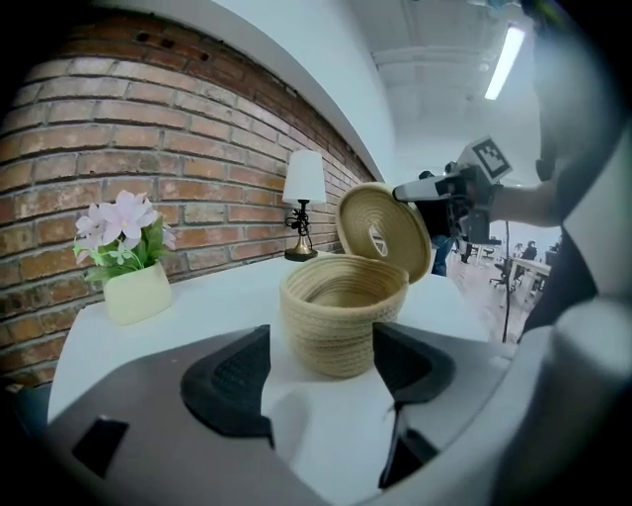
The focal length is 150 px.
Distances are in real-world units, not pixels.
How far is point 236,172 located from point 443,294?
2.209 ft

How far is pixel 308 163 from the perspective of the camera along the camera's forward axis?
1.488ft

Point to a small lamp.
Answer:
(302, 203)

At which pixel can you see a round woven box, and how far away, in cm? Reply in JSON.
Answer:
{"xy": [342, 312], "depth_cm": 10.8}

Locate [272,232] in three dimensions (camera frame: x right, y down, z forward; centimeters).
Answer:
(-17.0, -7.5, 55.0)

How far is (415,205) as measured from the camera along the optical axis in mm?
207

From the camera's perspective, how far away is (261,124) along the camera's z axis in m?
0.40

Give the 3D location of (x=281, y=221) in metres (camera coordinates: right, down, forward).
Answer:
(-0.140, -0.122, 0.582)

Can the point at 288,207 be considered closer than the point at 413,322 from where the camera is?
No

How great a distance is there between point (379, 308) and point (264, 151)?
1.846ft

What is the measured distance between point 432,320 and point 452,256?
3.74 metres

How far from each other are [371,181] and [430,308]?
1.69 metres

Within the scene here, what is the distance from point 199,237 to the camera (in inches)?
13.22

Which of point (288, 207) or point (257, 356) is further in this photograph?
point (288, 207)

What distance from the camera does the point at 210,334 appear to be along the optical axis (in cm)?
17.3

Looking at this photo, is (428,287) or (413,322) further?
(428,287)

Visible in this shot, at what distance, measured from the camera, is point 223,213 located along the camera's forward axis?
38.1cm

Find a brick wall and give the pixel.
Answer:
(148, 148)

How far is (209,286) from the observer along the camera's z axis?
11.80 inches

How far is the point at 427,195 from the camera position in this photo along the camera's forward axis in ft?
0.56
